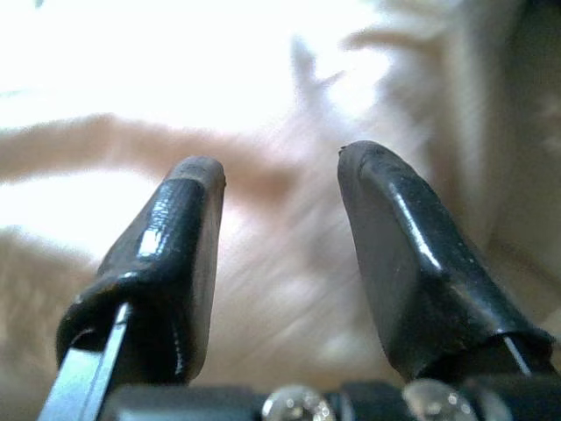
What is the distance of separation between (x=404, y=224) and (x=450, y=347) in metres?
0.02

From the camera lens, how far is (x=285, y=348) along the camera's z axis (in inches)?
5.45

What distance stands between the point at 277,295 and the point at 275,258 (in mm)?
15

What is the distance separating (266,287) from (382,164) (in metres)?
0.08

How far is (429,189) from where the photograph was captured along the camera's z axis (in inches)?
2.74

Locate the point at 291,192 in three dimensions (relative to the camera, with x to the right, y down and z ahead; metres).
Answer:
(0.004, -0.006, 0.142)

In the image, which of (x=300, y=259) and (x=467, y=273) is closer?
(x=467, y=273)

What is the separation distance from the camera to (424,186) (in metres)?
0.07

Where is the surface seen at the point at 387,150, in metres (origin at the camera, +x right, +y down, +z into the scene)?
(0.026, -0.014, 0.084)

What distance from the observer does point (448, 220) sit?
0.06 meters

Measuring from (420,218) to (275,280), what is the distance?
8.9 cm

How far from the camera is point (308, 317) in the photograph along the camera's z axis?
0.14m

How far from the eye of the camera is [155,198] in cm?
6.7

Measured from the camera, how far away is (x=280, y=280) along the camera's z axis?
5.58 inches

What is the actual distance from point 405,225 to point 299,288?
86 millimetres

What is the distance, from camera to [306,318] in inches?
5.45

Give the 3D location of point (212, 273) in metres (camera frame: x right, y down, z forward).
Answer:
(-0.015, 0.014, 0.076)

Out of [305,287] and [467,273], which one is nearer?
[467,273]

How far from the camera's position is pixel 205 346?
0.234ft

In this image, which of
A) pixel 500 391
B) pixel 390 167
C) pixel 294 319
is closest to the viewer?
pixel 500 391

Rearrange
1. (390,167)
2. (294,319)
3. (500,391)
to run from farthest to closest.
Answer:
(294,319) → (390,167) → (500,391)

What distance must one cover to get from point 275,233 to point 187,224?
8.3 centimetres
